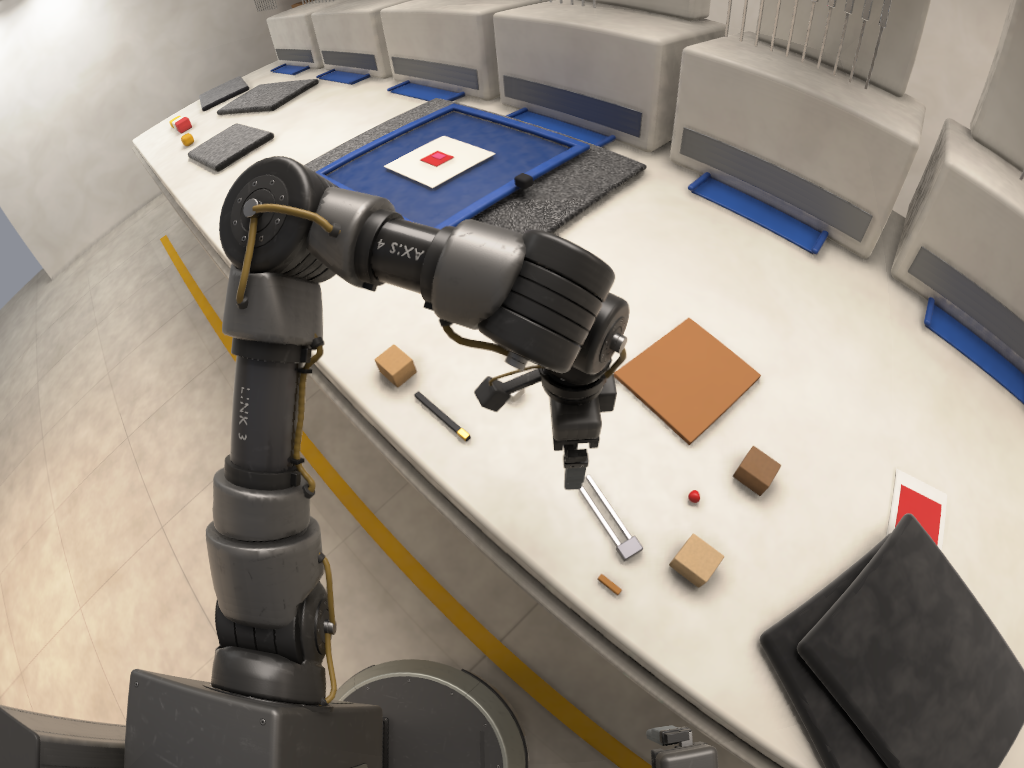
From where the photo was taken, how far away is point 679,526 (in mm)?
697

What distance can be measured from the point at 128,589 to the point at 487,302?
2.041 m

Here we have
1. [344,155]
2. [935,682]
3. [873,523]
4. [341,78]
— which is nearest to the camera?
[935,682]

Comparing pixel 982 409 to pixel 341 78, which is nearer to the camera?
pixel 982 409

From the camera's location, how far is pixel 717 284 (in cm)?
99.5

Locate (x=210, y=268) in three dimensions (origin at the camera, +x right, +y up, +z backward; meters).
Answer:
(-1.828, 0.700, -2.489)

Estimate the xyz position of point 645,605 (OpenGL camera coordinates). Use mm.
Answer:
(193, -319, -631)

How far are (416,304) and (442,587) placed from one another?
0.887 metres

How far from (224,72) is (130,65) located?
890 millimetres

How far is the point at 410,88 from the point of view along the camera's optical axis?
1.832 meters

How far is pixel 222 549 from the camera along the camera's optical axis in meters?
0.345

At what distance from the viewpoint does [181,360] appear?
81.14 inches

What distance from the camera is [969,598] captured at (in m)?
0.486

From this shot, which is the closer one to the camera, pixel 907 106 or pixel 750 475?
pixel 750 475

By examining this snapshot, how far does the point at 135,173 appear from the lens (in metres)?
3.011

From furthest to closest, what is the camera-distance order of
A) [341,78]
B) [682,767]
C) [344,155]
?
[341,78]
[344,155]
[682,767]

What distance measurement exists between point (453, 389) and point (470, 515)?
24.0 cm

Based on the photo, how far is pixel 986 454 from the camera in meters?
0.681

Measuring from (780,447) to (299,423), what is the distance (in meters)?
0.754

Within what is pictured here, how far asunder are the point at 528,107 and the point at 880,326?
1.339 metres

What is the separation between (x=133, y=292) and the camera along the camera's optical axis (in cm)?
247.5

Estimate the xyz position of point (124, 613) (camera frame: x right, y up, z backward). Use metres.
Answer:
(-1.521, -0.901, -1.319)

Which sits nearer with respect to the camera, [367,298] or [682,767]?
[682,767]
